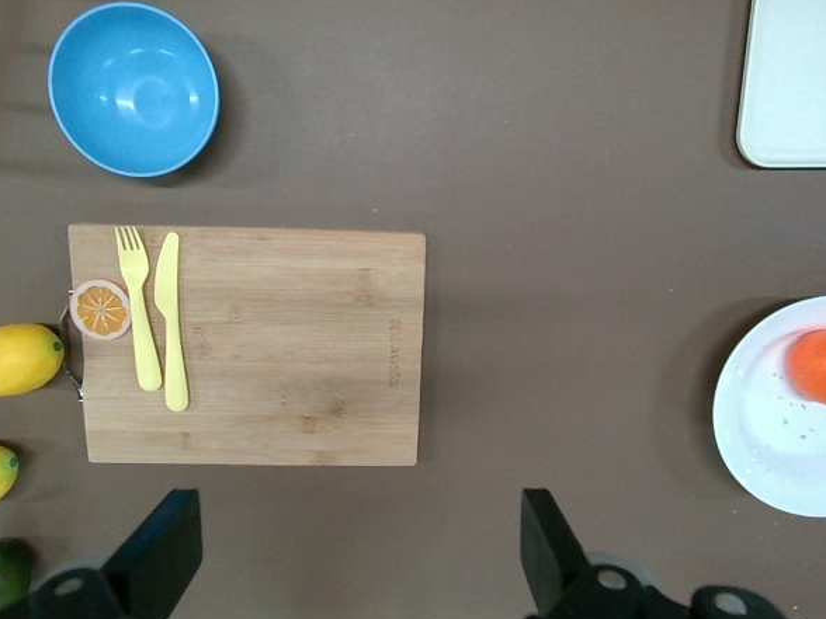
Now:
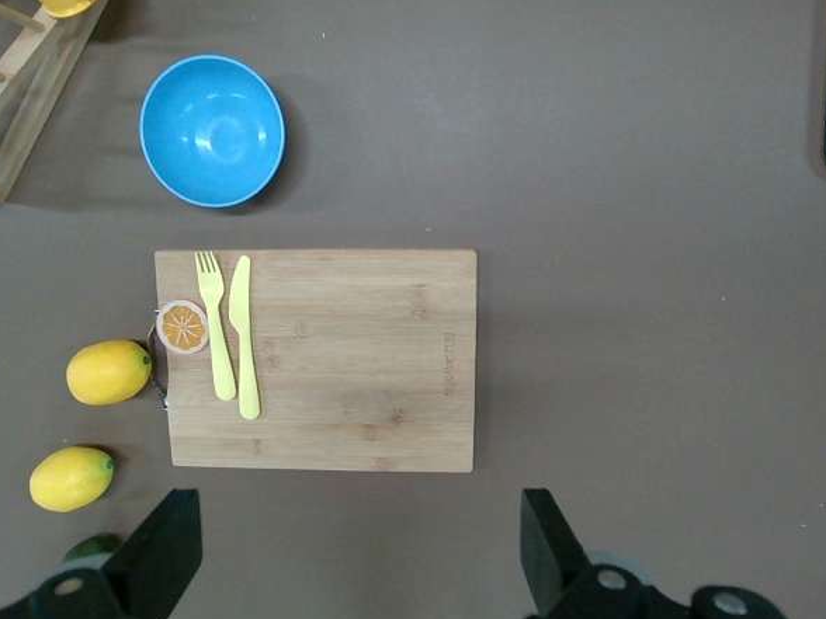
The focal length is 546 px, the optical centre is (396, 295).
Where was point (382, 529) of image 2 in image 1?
[320, 526]
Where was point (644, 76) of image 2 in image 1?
[601, 59]
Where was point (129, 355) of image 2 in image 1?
[37, 341]
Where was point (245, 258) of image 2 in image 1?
[173, 236]
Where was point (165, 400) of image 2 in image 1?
[80, 391]
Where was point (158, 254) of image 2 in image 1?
[72, 228]
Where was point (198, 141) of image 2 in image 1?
[120, 101]
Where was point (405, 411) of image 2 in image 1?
[346, 403]
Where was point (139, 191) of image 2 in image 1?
[50, 156]
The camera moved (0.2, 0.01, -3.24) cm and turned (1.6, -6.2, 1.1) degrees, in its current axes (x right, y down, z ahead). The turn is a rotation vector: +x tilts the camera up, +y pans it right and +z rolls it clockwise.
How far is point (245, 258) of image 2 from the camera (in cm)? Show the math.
Same point in image 1: (173, 236)
Lens distortion: small
With the camera's turn undone = (173, 236) rotated by (-1.6, 6.2, -1.1) degrees = (239, 257)
Shift in x = 239 - 245 = -6 px, too small to triangulate
Depth by eye ≈ 54.9 cm
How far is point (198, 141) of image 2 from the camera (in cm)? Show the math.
Same point in image 1: (120, 101)
Lens distortion: small
With the camera's turn undone = (120, 101) rotated by (-1.6, 6.2, -1.1) degrees = (189, 131)
Shift in y = 131 - 141 = -10 px
Pixels from centre = 131 - 295 = -164 px
Depth = (focal length * move down - pixels from centre * move ahead) / shift = (546 * 0.01 - (-164) * (-3.24)) / (-10) = (5.46 - 531.36) / (-10) = -525.9 / (-10) = 52.6 cm
